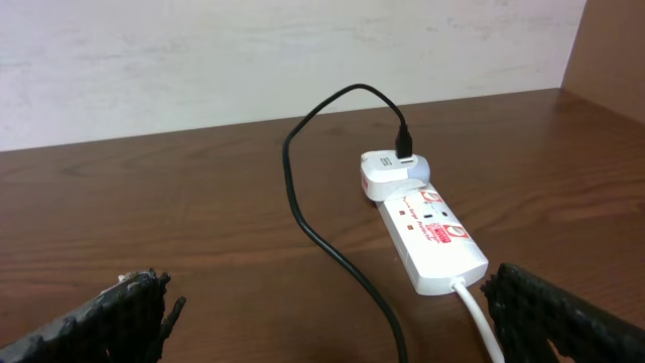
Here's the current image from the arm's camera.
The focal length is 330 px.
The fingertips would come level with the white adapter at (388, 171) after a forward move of 23.1 cm.
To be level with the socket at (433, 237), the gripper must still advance 16.9 cm.
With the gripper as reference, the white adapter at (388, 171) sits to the right.
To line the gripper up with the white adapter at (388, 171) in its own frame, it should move 6.8 cm right and 5.8 cm down.
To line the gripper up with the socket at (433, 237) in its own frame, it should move 9.9 cm right and 9.4 cm down.
